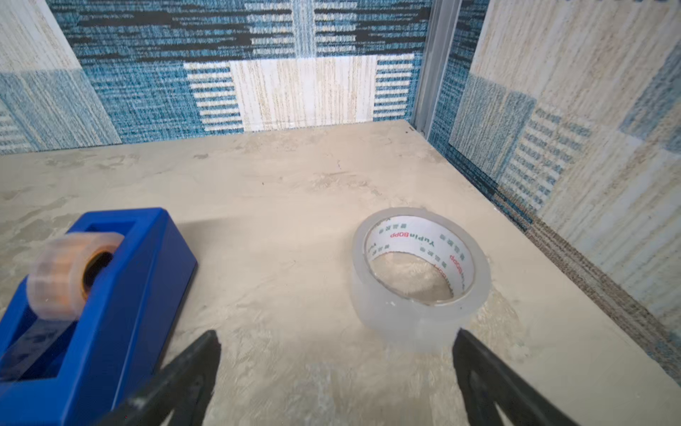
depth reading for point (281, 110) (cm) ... 45.4
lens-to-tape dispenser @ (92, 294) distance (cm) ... 13.1
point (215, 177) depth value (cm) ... 33.1
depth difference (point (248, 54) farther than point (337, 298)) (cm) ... 19.4
